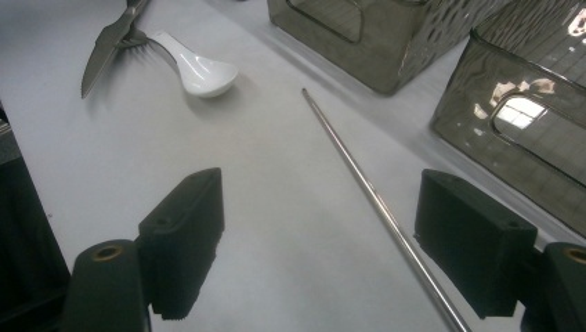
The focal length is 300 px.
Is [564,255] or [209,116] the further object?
[209,116]

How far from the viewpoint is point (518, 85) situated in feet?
0.490

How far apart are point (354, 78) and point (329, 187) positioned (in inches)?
4.15

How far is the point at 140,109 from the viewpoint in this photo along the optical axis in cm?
24.1

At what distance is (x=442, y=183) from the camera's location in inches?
3.44

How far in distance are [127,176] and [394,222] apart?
18.0 cm

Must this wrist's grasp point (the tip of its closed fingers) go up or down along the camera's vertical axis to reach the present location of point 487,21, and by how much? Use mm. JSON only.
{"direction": "up", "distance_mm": 85}

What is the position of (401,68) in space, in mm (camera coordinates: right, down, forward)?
(77, -69, 213)

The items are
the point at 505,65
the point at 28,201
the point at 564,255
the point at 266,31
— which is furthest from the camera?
the point at 266,31

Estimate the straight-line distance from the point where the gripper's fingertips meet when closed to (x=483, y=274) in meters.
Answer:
0.058

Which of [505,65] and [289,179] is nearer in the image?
[505,65]

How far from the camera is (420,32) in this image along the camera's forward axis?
19.6cm

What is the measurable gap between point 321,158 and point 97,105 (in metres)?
0.189

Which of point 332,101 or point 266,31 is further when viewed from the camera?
point 266,31

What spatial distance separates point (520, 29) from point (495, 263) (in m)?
0.221

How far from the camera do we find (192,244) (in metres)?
0.073

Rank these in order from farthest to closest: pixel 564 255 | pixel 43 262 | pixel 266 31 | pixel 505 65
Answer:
pixel 266 31, pixel 43 262, pixel 505 65, pixel 564 255

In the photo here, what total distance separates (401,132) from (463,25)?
0.365 feet

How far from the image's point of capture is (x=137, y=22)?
306mm

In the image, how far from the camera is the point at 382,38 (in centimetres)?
20.1

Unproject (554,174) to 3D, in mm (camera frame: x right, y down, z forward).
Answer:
(143, 5, 162)

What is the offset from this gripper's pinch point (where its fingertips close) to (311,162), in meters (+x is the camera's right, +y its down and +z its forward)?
(0.004, -0.009, 0.096)

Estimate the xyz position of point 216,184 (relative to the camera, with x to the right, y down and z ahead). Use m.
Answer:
(-0.023, 0.006, 0.090)

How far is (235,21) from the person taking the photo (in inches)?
11.80

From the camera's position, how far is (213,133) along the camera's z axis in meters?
0.225

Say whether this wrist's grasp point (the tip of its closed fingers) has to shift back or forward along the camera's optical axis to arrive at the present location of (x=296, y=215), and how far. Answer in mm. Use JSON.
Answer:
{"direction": "forward", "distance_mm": 76}

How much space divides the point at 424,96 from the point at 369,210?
11.2 cm
